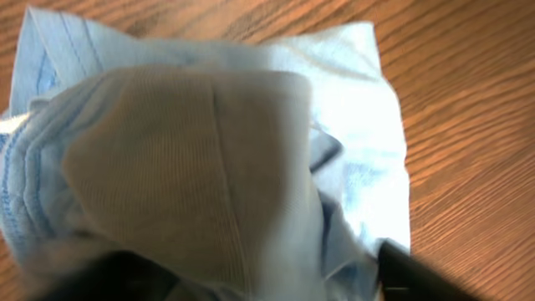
The lateral correction needed for the light blue T-shirt at pixel (351, 125) is to the right.
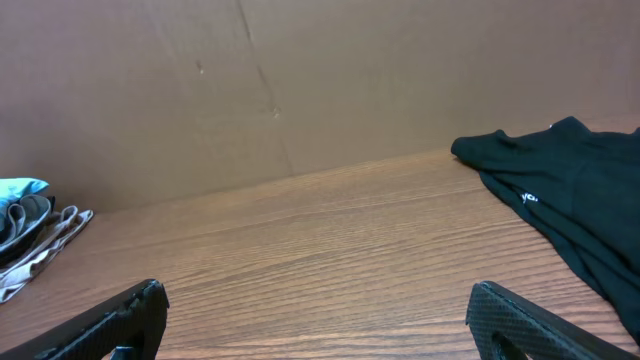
The lateral correction needed for the black cloth at pixel (570, 190) is to the right.
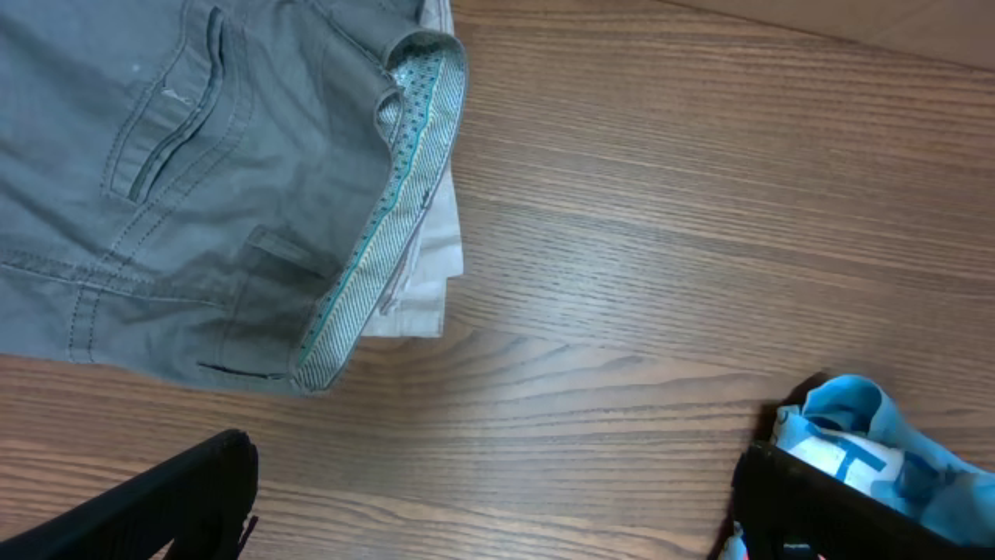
The lateral correction needed for the grey trousers at pixel (140, 171) is to the left.
